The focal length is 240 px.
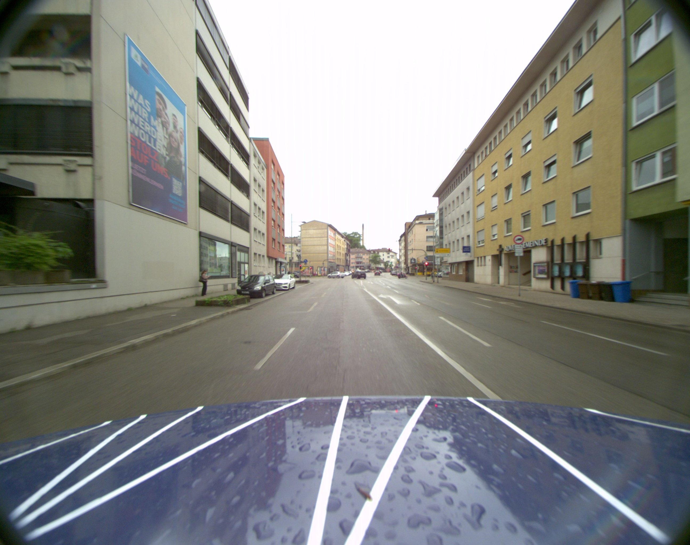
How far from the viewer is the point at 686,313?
884cm

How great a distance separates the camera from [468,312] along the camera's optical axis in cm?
967

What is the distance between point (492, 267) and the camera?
24.1 m

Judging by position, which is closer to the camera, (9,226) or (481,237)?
(9,226)

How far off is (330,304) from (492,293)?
43.2 feet

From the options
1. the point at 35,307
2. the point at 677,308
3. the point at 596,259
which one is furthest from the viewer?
the point at 596,259

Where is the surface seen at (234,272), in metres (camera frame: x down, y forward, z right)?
(-0.19, 21.19, -9.75)

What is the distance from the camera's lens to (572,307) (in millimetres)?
11013

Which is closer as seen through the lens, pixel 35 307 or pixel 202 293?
pixel 35 307

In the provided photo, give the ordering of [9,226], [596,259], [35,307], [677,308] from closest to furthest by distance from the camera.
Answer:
[35,307]
[9,226]
[677,308]
[596,259]

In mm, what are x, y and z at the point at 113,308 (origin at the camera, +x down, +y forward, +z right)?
(1257, 9073, -8719)

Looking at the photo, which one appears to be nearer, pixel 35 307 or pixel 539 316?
pixel 35 307

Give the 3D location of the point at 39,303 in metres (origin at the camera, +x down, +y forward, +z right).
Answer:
(0.78, 6.74, -8.53)

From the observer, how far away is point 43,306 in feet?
22.4

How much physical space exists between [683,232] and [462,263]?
22.5 metres

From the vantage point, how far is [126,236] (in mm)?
9657

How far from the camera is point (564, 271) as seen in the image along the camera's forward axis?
14.6m

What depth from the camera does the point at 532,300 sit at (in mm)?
14005

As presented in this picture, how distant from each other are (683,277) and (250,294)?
2086cm

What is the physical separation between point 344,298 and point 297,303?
3085 millimetres

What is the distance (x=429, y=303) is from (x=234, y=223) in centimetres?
1705

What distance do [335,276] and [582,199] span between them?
44490mm

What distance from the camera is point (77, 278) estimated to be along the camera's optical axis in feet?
27.4
